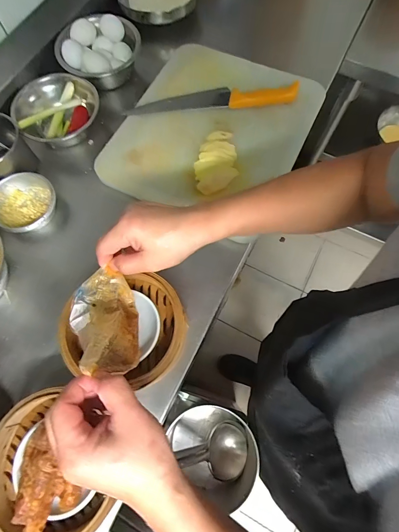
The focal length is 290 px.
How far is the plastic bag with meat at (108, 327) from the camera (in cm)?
33.3
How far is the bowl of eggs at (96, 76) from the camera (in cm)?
62.1
